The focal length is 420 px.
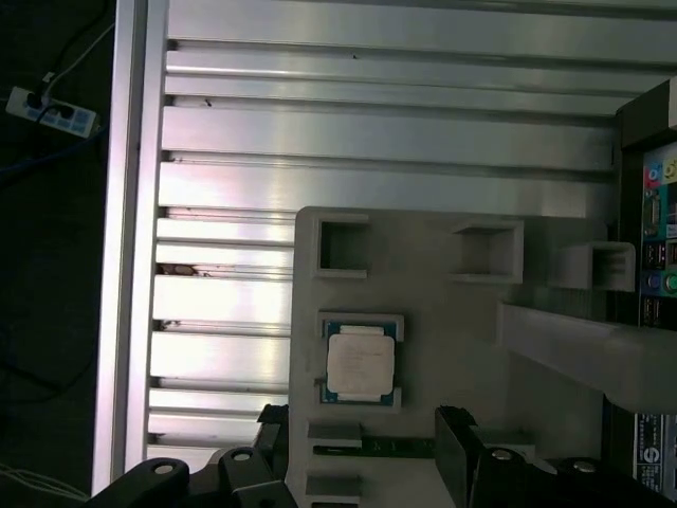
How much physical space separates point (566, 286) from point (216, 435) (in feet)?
0.84

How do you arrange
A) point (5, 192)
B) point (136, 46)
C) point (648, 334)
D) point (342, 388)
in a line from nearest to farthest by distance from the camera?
1. point (648, 334)
2. point (342, 388)
3. point (136, 46)
4. point (5, 192)

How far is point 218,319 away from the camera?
0.29m

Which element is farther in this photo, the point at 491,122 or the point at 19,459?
the point at 19,459

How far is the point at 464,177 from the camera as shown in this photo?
29.2 centimetres

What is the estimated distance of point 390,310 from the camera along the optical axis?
0.28 m

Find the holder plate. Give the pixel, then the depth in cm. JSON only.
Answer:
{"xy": [444, 287], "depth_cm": 28.5}

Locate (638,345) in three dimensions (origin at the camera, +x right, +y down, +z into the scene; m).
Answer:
(0.108, 0.031, 0.149)

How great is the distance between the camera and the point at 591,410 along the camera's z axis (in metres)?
0.29

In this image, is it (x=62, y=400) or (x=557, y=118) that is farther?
(x=62, y=400)

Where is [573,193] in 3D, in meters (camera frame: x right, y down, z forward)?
(0.166, -0.047, 0.292)

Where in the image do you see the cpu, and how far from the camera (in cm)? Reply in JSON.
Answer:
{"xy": [360, 363], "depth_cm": 26.9}

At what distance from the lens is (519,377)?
0.29 metres

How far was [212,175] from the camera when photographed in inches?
11.48

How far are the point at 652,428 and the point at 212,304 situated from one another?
1.004 feet

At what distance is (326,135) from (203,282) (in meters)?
0.13

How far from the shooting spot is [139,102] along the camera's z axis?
0.29 meters

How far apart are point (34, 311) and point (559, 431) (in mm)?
1260

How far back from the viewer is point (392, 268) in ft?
0.94
